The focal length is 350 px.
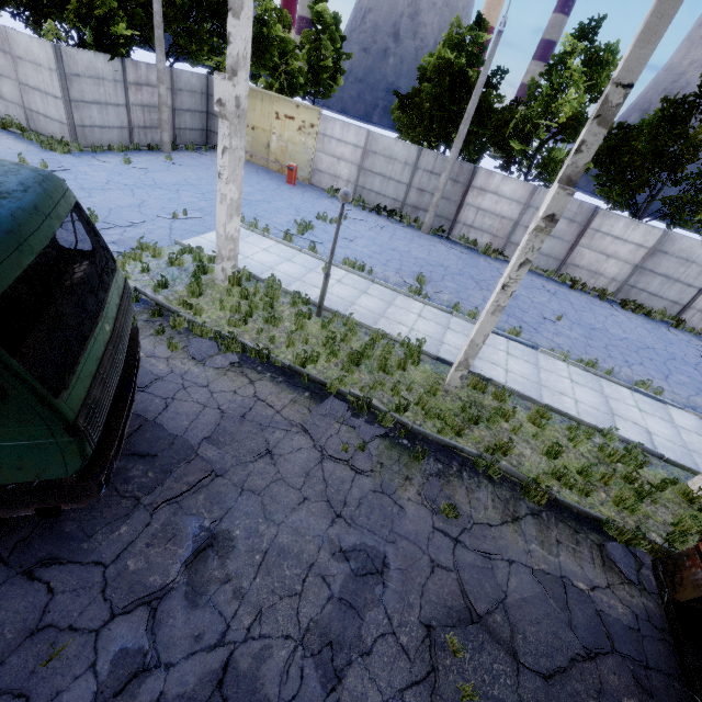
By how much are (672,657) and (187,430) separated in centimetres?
822

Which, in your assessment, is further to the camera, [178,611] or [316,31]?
[316,31]

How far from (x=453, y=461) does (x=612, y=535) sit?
3.14 meters

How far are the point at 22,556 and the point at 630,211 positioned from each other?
77.9 ft

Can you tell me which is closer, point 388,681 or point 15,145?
point 388,681

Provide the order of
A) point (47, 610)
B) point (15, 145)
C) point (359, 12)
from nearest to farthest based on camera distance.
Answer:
point (47, 610), point (15, 145), point (359, 12)

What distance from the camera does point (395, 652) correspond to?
172 inches

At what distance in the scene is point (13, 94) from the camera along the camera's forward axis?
16.0m

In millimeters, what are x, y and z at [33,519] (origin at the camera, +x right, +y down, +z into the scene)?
(-4032, 2138, 4457)

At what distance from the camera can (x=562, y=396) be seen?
988 cm

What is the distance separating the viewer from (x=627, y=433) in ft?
30.2

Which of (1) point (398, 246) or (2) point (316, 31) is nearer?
(1) point (398, 246)

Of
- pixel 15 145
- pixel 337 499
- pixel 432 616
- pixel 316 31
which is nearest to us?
pixel 432 616

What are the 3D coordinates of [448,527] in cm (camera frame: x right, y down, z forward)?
(163, 295, 588)

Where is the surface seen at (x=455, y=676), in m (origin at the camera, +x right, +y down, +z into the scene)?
(1.27, 3.96, 4.27)

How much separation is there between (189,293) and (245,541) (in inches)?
262

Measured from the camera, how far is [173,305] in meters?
8.77

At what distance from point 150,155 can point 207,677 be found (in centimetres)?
2174

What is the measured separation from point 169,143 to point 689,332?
28.3 metres

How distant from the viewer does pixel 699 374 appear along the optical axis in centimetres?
1346

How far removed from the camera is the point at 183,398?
6605 millimetres

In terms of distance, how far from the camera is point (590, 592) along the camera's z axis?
18.4 ft

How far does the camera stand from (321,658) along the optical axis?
13.6ft
